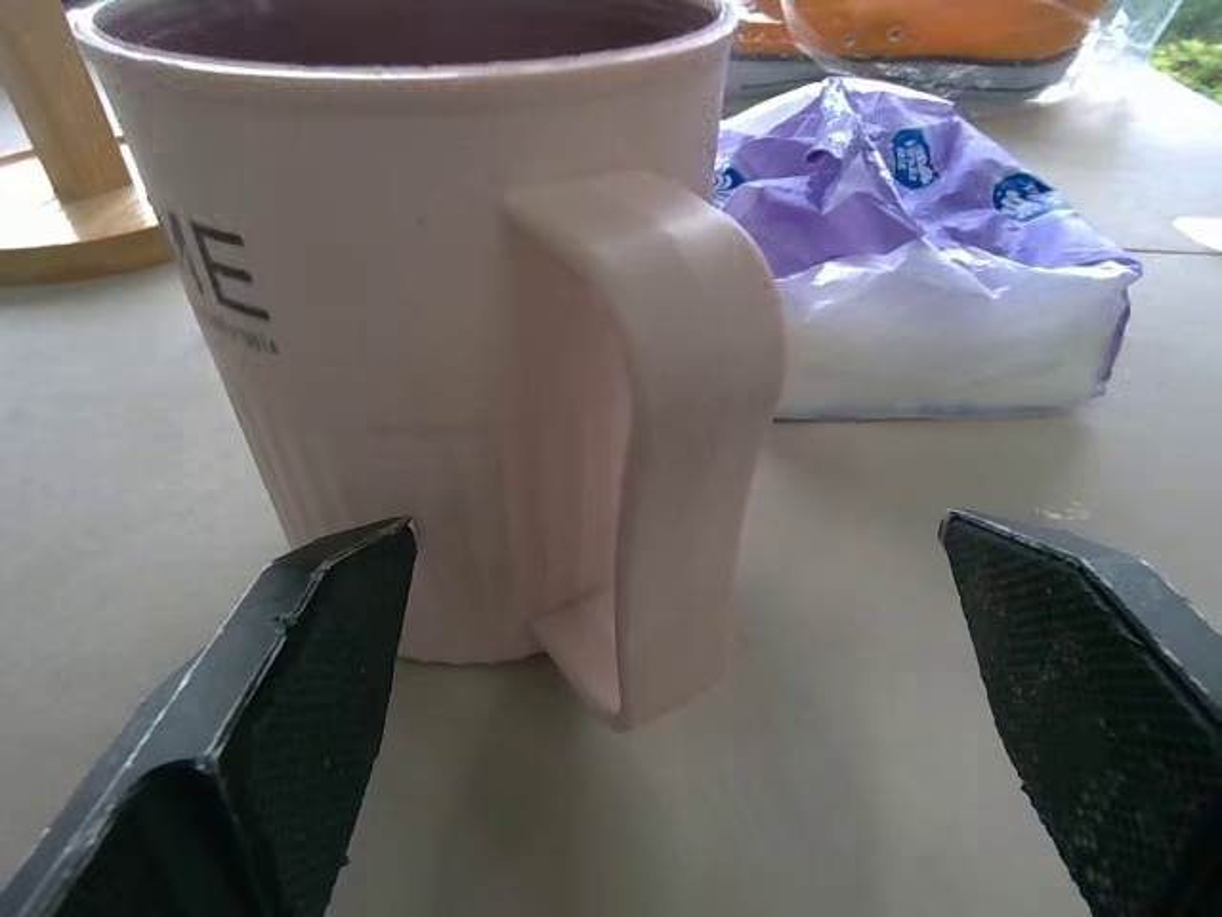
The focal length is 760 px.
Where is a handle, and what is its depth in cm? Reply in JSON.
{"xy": [663, 277], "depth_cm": 7.2}
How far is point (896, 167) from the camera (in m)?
0.22
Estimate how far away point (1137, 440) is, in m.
0.20
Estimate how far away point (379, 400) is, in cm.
9.6
